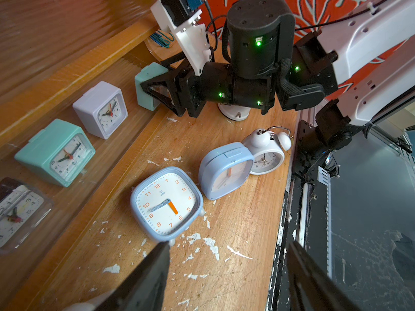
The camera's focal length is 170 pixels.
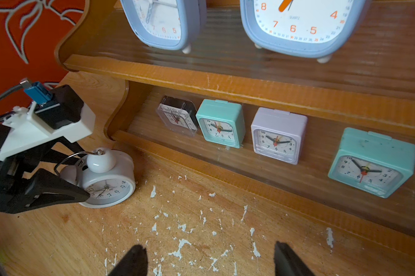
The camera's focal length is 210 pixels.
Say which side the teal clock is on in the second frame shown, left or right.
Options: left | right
right
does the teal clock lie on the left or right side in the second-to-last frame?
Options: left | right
left
